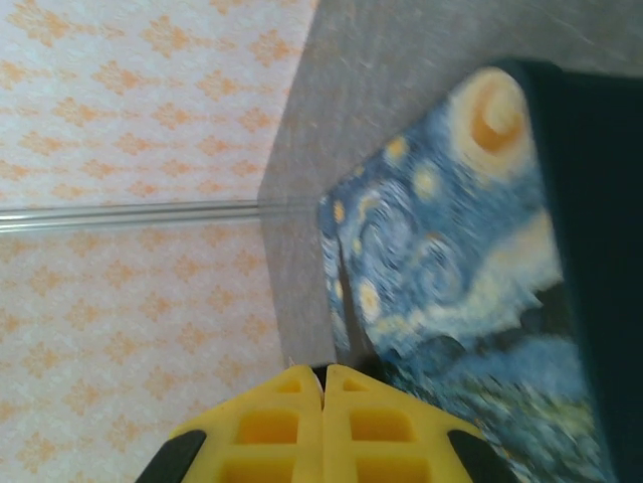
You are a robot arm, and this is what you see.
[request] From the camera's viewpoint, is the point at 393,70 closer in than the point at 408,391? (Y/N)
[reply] N
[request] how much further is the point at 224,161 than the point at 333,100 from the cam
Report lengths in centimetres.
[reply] 30.2
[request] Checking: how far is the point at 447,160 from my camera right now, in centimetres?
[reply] 13.6
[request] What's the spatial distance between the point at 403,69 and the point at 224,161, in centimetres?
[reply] 49.1
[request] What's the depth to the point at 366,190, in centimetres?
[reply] 19.2
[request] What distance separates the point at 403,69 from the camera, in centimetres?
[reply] 28.6
